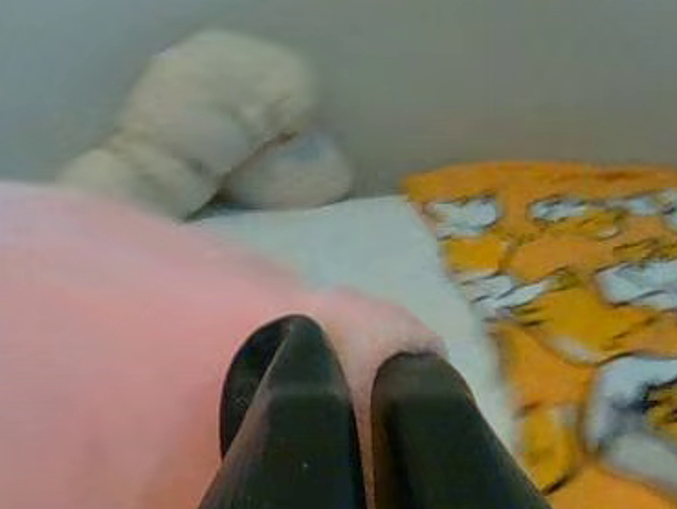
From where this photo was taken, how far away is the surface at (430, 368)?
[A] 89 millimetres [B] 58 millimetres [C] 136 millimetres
[A] 89 millimetres
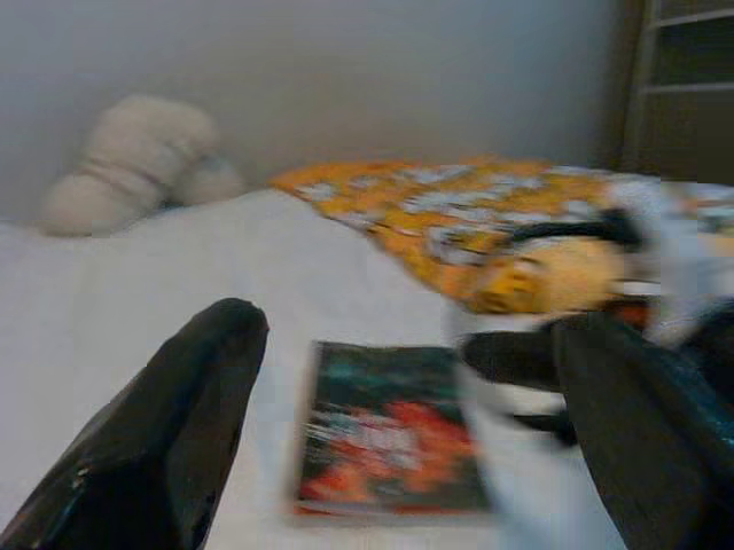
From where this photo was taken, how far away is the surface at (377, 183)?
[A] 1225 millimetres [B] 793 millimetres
[A] 1225 millimetres
